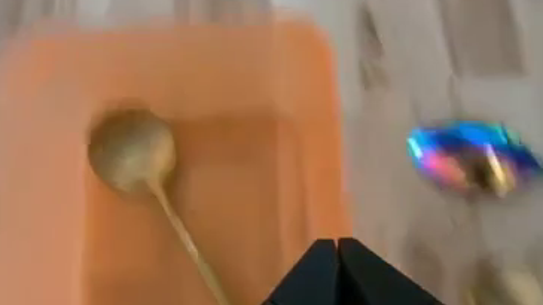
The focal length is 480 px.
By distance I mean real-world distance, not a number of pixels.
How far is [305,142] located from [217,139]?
0.042 meters

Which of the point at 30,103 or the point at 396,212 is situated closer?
the point at 396,212

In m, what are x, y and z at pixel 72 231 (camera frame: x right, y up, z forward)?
(-0.089, -0.036, 0.219)

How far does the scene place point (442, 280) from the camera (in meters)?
0.206

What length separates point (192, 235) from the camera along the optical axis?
0.713 feet

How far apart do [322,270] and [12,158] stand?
0.655 ft

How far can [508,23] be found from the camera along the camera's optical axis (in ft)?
0.806

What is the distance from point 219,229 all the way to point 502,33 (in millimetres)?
173

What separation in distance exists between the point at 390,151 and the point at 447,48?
0.209 feet

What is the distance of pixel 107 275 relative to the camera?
0.213 metres

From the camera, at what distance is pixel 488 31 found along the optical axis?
0.802ft

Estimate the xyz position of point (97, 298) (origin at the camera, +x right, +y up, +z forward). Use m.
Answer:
(-0.076, -0.064, 0.210)

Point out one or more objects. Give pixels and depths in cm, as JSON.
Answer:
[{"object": "rainbow spoon", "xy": [473, 155], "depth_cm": 21.7}]

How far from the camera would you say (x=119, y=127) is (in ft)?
0.718

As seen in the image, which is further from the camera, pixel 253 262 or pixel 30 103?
pixel 30 103

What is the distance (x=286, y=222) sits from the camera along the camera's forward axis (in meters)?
0.218

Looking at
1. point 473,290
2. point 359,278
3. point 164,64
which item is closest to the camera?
point 359,278

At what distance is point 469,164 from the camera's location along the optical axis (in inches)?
8.58
